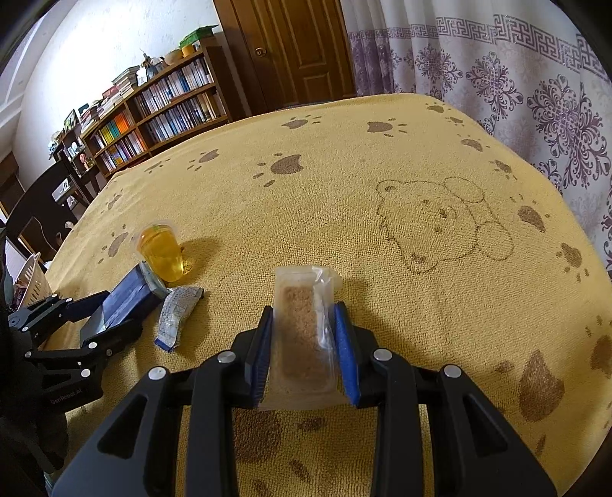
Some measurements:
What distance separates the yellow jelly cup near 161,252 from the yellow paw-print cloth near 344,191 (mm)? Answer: About 162mm.
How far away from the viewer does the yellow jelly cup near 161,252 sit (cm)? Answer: About 16.6cm.
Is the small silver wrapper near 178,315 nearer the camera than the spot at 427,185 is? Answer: Yes.
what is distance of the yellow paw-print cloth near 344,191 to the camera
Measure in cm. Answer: About 19.5cm.
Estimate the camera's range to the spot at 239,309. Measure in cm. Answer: About 14.3cm.
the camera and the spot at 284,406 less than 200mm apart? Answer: Yes.
